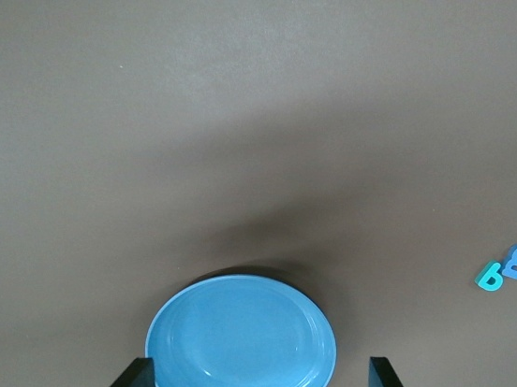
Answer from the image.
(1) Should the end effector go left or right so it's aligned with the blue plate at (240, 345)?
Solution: Left.
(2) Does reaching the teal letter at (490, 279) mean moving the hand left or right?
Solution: Right.
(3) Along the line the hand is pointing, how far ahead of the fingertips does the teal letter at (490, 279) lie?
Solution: 9 inches.
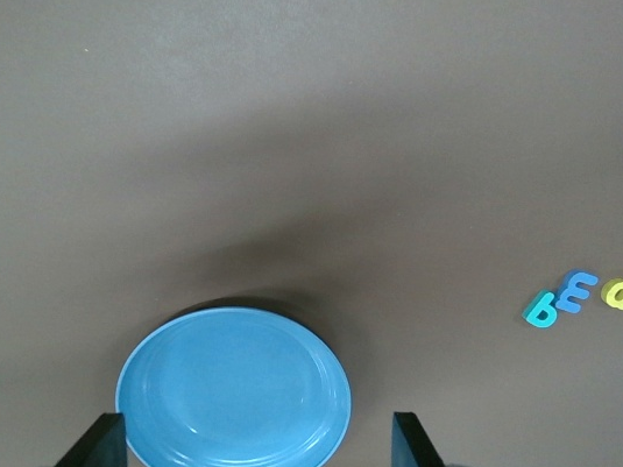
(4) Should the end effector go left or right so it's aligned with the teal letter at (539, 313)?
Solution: Right.
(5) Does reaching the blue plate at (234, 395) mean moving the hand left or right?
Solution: Left.
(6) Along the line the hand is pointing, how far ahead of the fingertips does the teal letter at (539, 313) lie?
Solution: 9 inches.
